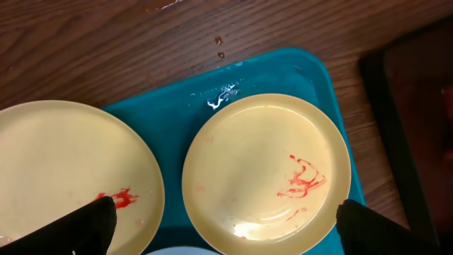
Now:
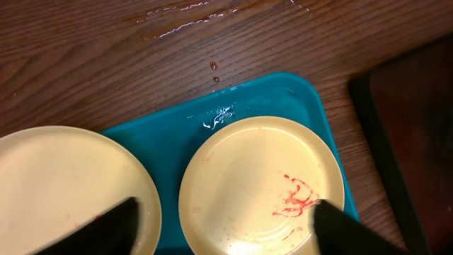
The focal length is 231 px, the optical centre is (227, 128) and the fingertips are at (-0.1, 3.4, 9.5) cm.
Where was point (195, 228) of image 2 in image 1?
[199, 208]
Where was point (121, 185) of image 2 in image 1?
[122, 162]
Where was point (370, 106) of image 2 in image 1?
[382, 85]
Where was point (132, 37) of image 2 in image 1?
[133, 9]
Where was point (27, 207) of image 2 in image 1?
[29, 183]
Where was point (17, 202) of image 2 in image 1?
[18, 178]
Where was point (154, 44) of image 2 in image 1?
[156, 16]
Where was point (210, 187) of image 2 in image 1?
[214, 166]
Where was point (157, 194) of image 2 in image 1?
[160, 172]
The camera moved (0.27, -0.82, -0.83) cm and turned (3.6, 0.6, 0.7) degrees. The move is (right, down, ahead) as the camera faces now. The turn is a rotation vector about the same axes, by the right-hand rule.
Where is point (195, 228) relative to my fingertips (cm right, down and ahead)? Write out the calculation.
Same point in image 1: (199, 208)
Lens distortion: small
Without the rotation = (199, 208) rotated by (-3.6, -0.6, -0.7) degrees = (197, 225)
Parallax in y = 225 - 228 = -3 px, too small to triangulate
Depth by eye ~ 25.8 cm
Right of the camera = (x - centre x) * depth / focal length = (195 - 227) * 25.8 / 231 = -3.6 cm
Down from the camera = (y - centre y) * depth / focal length = (228 - 128) * 25.8 / 231 = 11.2 cm
From the fingertips = (right, down, depth) - fingertips = (-3.6, 11.2, 25.8) - (-0.1, 3.4, 9.5) = (-3.5, 7.8, 16.3) cm
Would the fingertips close on that exact spot? no
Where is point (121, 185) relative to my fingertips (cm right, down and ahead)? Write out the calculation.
Same point in image 1: (122, 162)
Lens distortion: small
Without the rotation = (122, 162) rotated by (-3.6, -0.6, -0.7) degrees = (118, 179)
Parallax in y = 179 - 185 = -6 px, too small to triangulate
Depth by eye ~ 24.5 cm
Right of the camera ~ -11.4 cm
Down from the camera ~ 6.1 cm
From the fingertips = (right, down, depth) - fingertips = (-11.4, 6.1, 24.5) - (-0.1, 3.4, 9.5) = (-11.3, 2.7, 15.0) cm
Would the fingertips close on that exact spot? no
